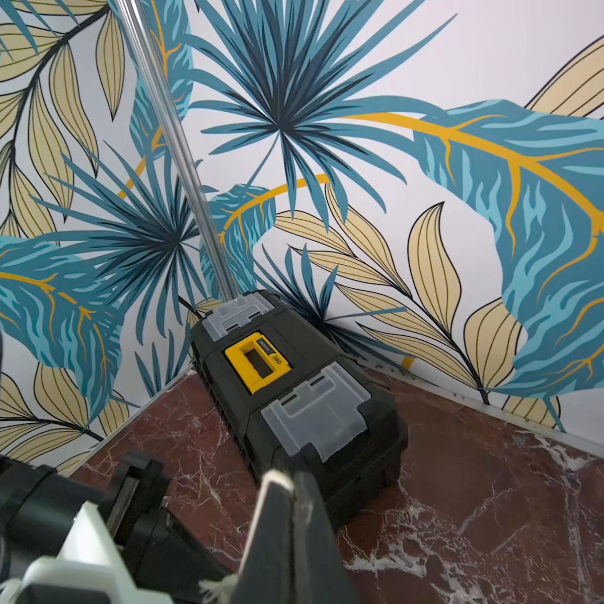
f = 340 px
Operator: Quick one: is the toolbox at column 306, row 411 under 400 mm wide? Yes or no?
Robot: Yes
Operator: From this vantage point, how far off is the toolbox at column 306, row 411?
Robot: 44.8 cm
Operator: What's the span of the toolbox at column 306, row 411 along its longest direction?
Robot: 42.1 cm
